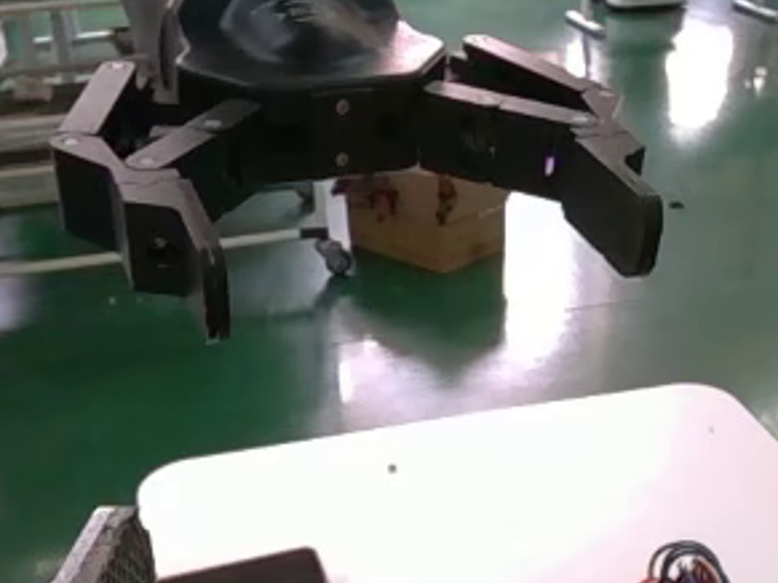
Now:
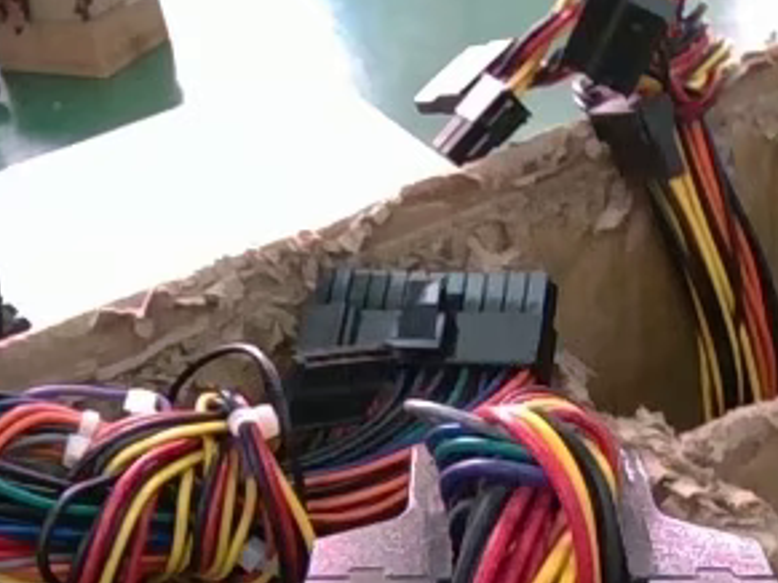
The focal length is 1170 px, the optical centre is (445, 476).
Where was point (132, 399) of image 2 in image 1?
out of view
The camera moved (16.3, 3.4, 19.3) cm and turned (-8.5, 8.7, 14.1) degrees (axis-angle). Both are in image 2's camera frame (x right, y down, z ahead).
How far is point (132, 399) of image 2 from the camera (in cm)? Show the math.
In image 1: out of view, so can't triangulate
Depth ≈ 20.7 cm
